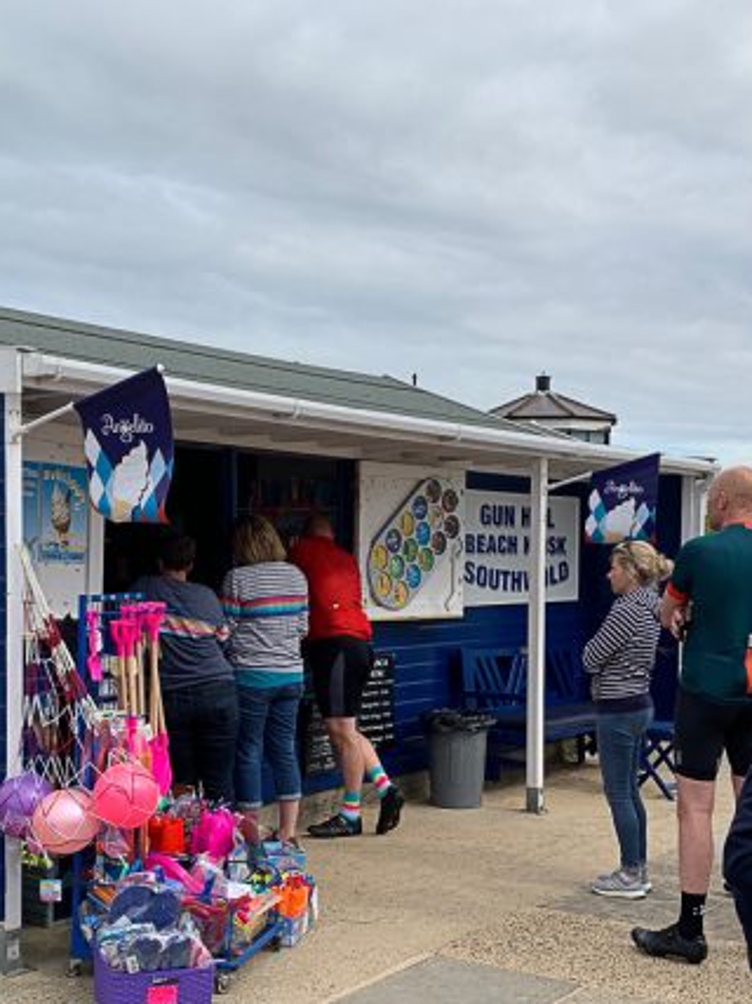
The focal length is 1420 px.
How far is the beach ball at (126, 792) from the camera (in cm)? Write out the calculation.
Edges: (91, 796), (160, 796)
Physical size ≈ 24.7 cm
Size in the image = 160 - 91 = 69 px
Depth = focal length * physical size / size in the image = 1420 * 24.7 / 69 = 508.3 cm
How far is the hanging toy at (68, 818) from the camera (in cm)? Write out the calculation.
Edges: (28, 824), (99, 824)
Physical size ≈ 25.1 cm
Size in the image = 99 - 28 = 71 px
Depth = focal length * physical size / size in the image = 1420 * 25.1 / 71 = 502.0 cm
